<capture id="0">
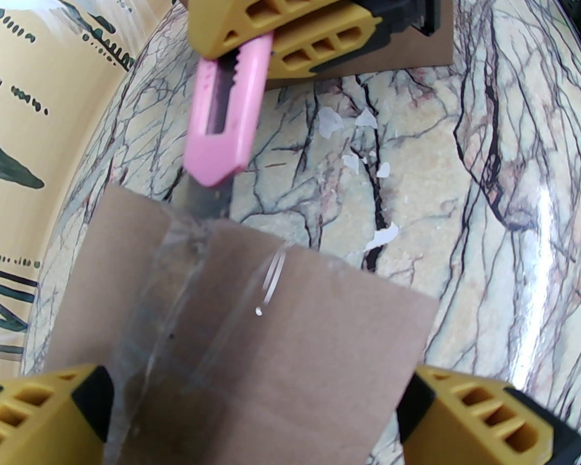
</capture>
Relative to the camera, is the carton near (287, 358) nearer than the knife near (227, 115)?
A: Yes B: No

A

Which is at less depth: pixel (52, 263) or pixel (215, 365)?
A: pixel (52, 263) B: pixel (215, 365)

B

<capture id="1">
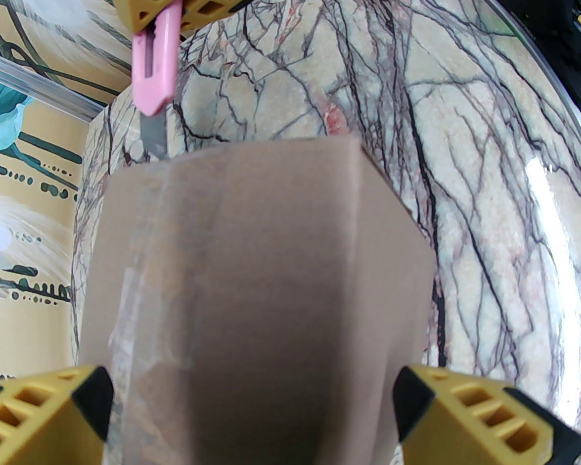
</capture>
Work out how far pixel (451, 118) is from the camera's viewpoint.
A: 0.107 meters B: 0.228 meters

B

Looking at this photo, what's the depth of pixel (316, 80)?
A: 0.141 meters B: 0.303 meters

B

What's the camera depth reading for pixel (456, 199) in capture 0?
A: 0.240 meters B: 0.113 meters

A

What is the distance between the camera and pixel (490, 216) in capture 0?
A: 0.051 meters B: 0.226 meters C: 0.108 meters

B

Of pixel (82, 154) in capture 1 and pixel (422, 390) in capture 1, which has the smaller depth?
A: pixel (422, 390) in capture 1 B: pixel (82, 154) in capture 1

A

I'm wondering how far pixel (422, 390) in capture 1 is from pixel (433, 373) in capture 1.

0.007 meters

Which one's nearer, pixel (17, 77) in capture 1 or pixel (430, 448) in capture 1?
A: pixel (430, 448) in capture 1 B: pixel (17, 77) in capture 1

A

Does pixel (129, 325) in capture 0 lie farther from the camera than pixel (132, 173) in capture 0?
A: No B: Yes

A

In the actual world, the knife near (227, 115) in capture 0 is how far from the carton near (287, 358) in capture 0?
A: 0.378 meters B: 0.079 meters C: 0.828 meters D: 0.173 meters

B

